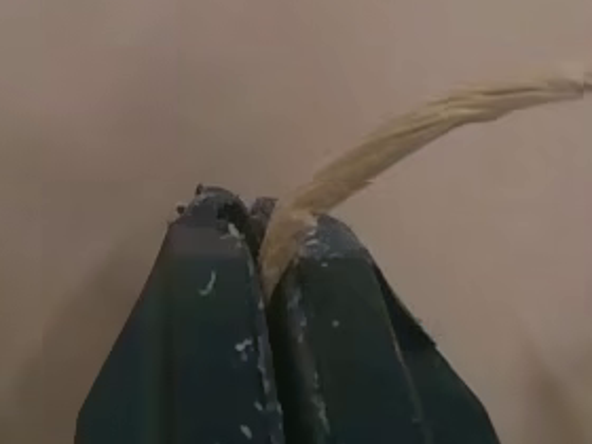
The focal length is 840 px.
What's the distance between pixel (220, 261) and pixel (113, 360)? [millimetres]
About 14 millimetres apart.
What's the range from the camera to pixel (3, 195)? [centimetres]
Looks like 9.9 centimetres.
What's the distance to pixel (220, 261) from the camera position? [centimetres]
It's 7.7 centimetres away.
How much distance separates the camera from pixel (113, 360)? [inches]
2.7 inches from the camera.
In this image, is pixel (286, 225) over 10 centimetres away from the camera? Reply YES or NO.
NO
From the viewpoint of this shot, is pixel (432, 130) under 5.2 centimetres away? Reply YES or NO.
NO
